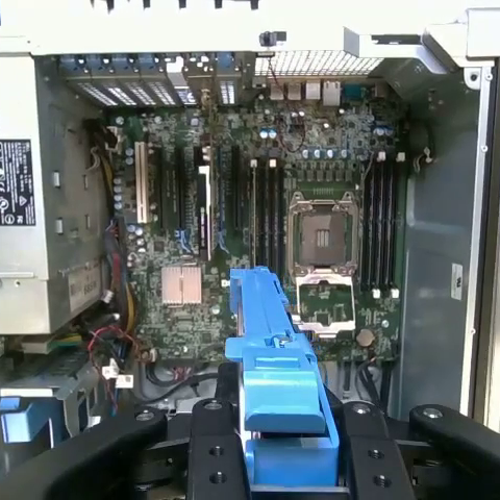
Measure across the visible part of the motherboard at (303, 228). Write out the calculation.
Physical size ≈ 30.5 cm
Opposite edges: (125, 239), (402, 222)
Size in the image = √((402 - 125)² + (239 - 222)²) = 278 px
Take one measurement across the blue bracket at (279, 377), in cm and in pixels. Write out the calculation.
Physical size ≈ 2.0 cm
Opposite edges: (243, 384), (318, 370)
Size in the image = √((318 - 243)² + (384 - 370)²) = 76 px
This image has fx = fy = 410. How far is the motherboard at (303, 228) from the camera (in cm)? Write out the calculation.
Distance = focal length · physical size / size in the image = 410 · 30.5 / 278 = 45.0 cm
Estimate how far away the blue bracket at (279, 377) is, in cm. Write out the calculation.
Distance = focal length · physical size / size in the image = 410 · 2.0 / 76 = 10.8 cm
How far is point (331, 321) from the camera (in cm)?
46.4
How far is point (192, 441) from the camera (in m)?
0.088
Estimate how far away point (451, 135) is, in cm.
35.5
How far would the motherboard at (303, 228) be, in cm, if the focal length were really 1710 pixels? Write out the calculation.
Distance = focal length · physical size / size in the image = 1710 · 30.5 / 278 = 187.6 cm
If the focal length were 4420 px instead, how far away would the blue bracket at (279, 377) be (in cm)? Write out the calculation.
Distance = focal length · physical size / size in the image = 4420 · 2.0 / 76 = 116.3 cm
